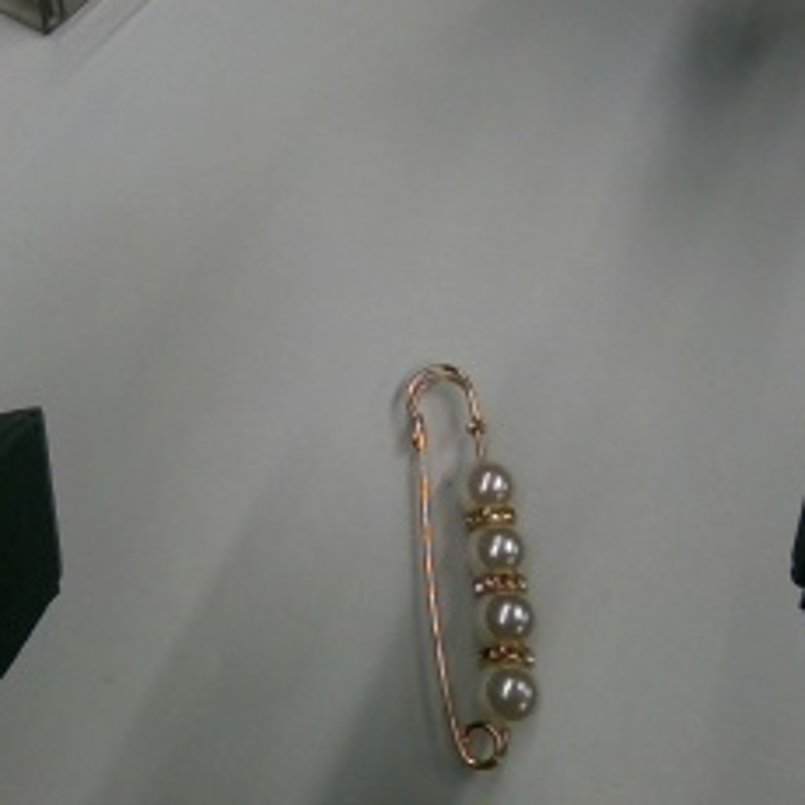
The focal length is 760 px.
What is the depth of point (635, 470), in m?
0.167
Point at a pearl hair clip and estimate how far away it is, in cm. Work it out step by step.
Pixel: (502, 607)
Edge pixels: (447, 367), (500, 759)
Span in the image = √((500 − 447)² + (759 − 367)²) = 396 px
Physical span ≈ 7.8 cm
Distance from the camera = focal length × physical span ÷ span in the image = 760 × 7.8 ÷ 396 = 15.0 cm
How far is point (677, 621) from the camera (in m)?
0.153
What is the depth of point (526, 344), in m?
0.177
